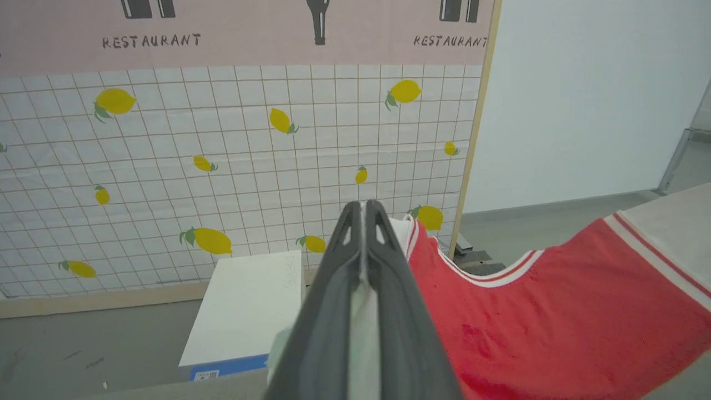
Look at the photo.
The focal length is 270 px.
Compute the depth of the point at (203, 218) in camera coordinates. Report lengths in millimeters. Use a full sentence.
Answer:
Seen from the camera, the point at (203, 218) lies at a depth of 656 mm.
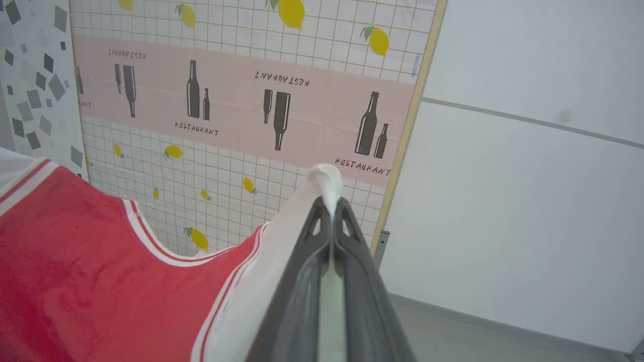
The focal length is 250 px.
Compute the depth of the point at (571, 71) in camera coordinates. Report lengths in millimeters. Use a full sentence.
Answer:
Seen from the camera, the point at (571, 71) lies at a depth of 703 mm.
